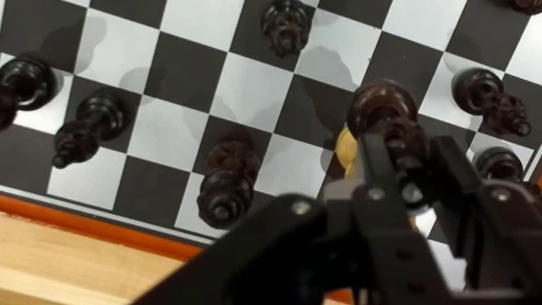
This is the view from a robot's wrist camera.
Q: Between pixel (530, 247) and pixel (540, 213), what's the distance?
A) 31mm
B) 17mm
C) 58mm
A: A)
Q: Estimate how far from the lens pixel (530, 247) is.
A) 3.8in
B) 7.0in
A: A)
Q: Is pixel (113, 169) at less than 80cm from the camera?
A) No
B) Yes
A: B)
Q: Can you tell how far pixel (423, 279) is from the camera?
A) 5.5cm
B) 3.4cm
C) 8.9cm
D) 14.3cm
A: C)
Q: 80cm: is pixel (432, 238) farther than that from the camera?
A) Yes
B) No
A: B)
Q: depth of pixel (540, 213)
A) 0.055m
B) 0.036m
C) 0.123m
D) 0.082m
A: C)
